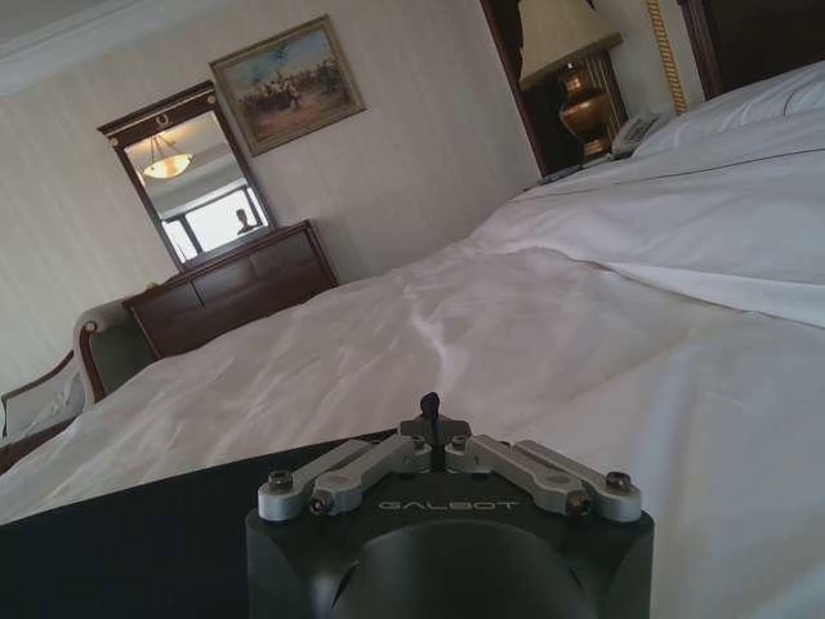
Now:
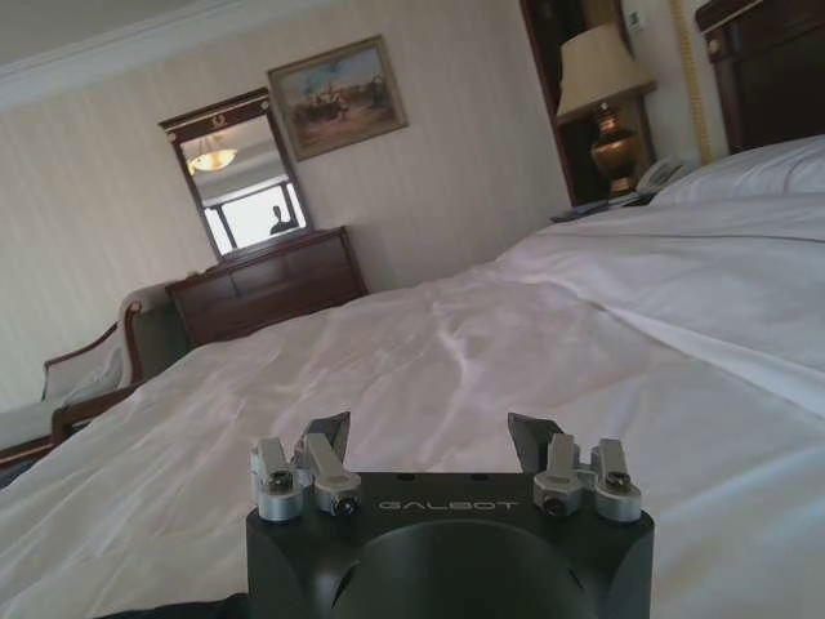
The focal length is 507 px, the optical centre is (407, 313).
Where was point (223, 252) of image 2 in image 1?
[184, 260]
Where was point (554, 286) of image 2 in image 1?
[542, 251]
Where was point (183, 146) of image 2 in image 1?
[128, 151]
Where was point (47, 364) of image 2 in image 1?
[4, 398]
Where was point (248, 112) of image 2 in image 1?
[193, 109]
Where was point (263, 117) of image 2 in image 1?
[211, 113]
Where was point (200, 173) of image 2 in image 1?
[154, 182]
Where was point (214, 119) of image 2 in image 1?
[158, 119]
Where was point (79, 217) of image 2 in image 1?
[21, 237]
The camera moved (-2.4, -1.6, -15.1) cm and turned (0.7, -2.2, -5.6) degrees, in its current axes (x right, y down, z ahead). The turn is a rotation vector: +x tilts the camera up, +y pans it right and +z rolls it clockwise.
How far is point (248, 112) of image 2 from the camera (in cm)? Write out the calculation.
In image 1: (193, 109)
Lens distortion: small
With the camera's turn undone = (193, 109) rotated by (-0.7, 2.2, 5.6) degrees = (237, 100)
Disparity in y = 100 − 112 = -12 px
Pixels from centre = 100 − 313 = -213 px
Depth = (focal length × move down − pixels from centre × move ahead) / disparity = (507 × (-1.6) − (-213) × (-15.1)) / (-12) = (-811.2 − 3216.3) / (-12) = -4027.5 / (-12) = 335.6 cm
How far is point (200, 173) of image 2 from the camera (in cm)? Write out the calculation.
In image 1: (154, 182)
Lens distortion: small
With the camera's turn undone = (154, 182) rotated by (-0.7, 2.2, 5.6) degrees = (192, 168)
Disparity in x = 192 − 200 = -8 px, too small to triangulate
Depth by eye ≈ 338.7 cm
